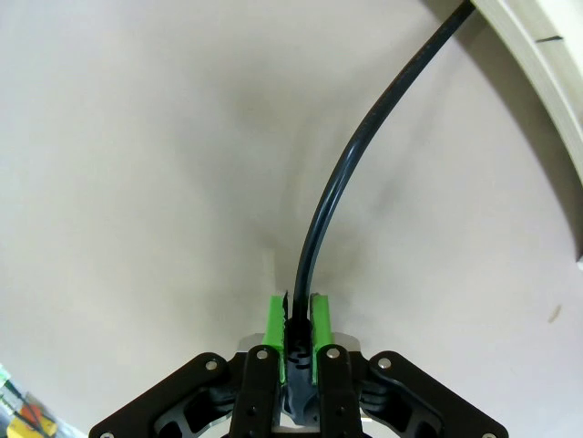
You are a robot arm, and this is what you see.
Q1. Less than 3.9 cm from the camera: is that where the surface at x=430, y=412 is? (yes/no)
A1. No.

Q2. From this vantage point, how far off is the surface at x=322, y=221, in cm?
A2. 12.5 cm.

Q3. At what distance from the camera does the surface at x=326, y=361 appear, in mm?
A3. 98 mm.

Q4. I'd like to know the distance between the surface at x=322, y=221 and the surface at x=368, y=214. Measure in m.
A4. 0.043 m.

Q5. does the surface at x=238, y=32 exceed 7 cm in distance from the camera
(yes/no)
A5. Yes.

